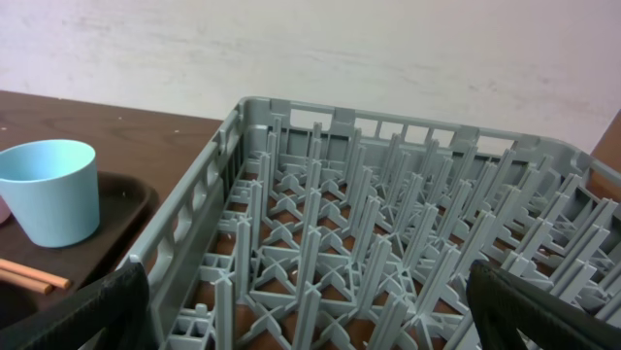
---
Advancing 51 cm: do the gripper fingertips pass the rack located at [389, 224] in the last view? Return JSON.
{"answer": true}
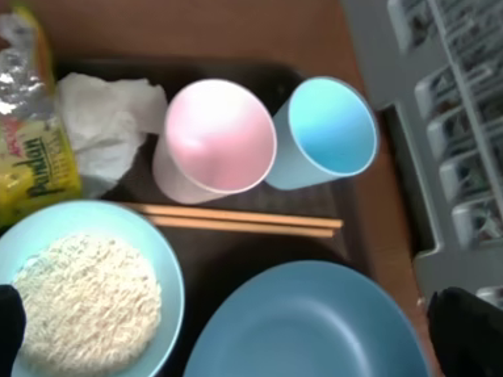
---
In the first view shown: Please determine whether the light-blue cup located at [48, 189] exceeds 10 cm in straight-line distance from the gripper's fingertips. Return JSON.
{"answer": true}
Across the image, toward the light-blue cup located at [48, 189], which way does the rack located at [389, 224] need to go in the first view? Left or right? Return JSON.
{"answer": "left"}
